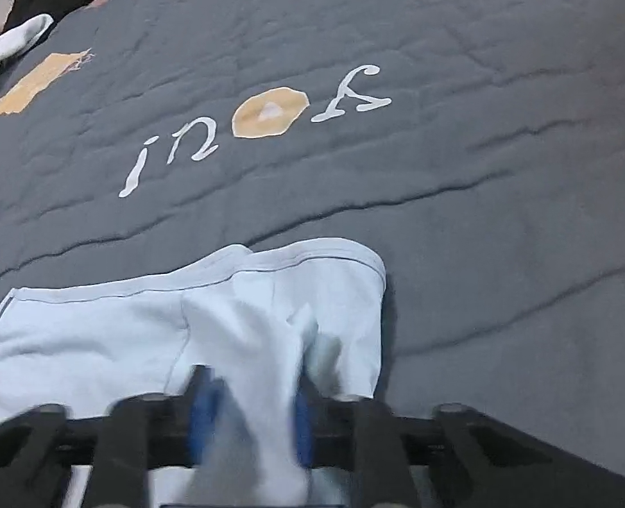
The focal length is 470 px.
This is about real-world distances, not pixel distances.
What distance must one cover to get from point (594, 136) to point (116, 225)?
30.2 centimetres

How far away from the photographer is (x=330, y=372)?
0.149 meters

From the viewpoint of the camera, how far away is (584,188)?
21.2 cm

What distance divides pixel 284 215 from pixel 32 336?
0.144 m

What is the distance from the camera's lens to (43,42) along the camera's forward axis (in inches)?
32.87

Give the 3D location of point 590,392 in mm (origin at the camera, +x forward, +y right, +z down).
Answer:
(149, 104, 49)

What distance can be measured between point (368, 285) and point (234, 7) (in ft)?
1.733

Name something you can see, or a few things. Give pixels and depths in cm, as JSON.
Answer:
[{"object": "bed", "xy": [480, 102], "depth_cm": 28.1}]

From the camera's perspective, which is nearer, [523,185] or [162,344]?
[162,344]

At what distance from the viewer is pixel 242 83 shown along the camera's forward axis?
0.388 metres

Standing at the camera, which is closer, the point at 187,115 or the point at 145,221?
the point at 145,221

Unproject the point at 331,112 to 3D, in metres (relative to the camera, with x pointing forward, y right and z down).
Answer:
(0.315, 0.014, -0.096)

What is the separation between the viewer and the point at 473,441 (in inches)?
3.16

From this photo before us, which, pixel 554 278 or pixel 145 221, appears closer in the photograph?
pixel 554 278

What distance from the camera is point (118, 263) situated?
27.2 centimetres

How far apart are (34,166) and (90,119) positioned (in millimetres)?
77

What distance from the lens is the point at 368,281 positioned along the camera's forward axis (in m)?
0.187

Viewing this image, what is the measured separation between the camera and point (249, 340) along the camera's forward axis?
152 mm
